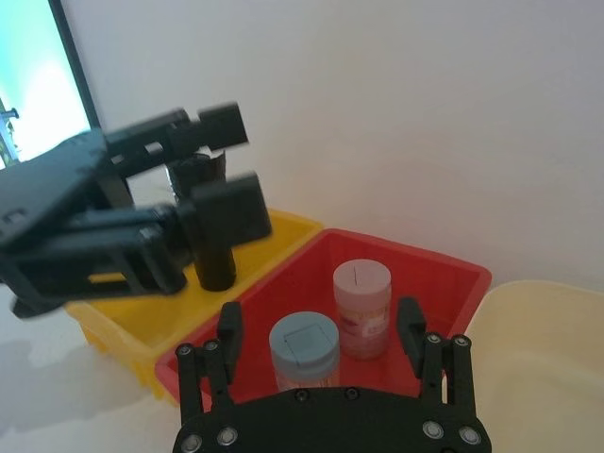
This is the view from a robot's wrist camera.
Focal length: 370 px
Question: Estimate how far from the lens the point at (495, 420) is.
Answer: 10.8 inches

Question: Which is farther away in this picture, the point at (562, 187) or the point at (375, 437)?
Answer: the point at (562, 187)

Question: How far does the point at (386, 275) lie from the point of view of this shot?
Answer: 12.4 inches

Question: What is the distance between the camera and the point at (410, 123)?
Answer: 15.5 inches

Question: Compute the depth of the point at (262, 51) in camera coordinates.
Answer: 18.4 inches

Question: how far is it the point at (562, 187) to the point at (495, 420)
Answer: 8.4 inches

Question: What distance is the point at (435, 218) from the camera at?
Answer: 16.5 inches

